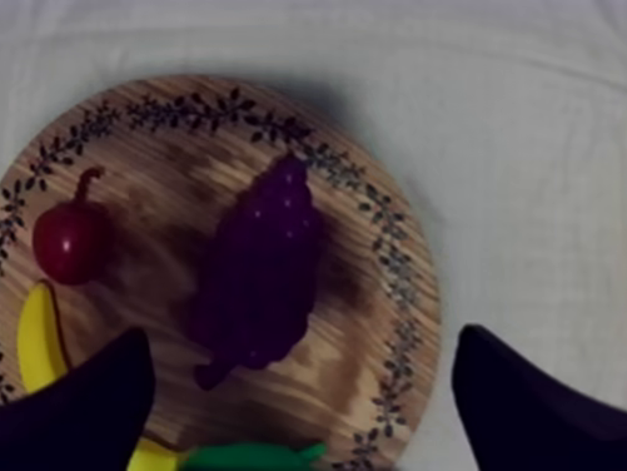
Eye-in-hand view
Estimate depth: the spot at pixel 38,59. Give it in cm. Looks like 26.6 cm.
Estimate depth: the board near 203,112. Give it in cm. Looks like 26.8 cm.
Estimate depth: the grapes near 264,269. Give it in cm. Looks like 24.0 cm.
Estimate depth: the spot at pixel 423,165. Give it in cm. Looks like 28.8 cm.
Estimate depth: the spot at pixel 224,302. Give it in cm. Looks like 24.2 cm.
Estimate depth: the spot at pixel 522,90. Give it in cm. Looks like 29.1 cm.
